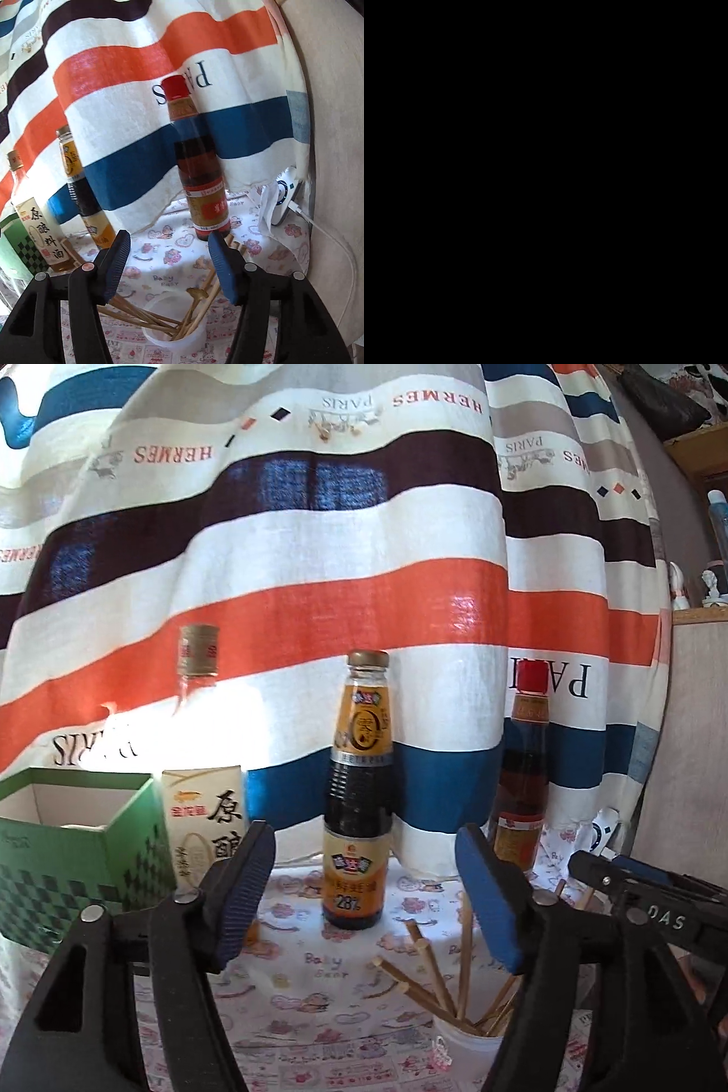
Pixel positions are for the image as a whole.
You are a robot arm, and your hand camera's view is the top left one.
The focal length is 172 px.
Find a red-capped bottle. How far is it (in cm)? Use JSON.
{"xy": [198, 168], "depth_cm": 23.7}
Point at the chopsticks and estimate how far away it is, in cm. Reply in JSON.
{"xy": [142, 316], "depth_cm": 19.3}
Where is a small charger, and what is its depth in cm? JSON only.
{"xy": [284, 196], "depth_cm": 22.9}
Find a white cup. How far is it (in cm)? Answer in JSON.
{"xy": [175, 333], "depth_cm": 19.8}
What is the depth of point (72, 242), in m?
0.358
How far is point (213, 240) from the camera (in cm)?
10.8
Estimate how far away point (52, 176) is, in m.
0.268
